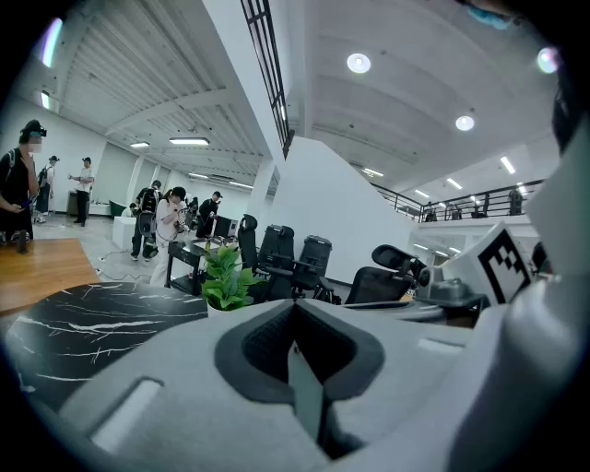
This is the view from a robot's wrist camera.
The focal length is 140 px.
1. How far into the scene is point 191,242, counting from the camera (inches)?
66.3
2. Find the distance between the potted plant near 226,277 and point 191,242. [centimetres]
174.2
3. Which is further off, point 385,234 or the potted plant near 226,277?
point 385,234
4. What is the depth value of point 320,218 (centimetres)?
354.0
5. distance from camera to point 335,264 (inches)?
140.5
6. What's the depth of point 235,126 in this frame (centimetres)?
207.1
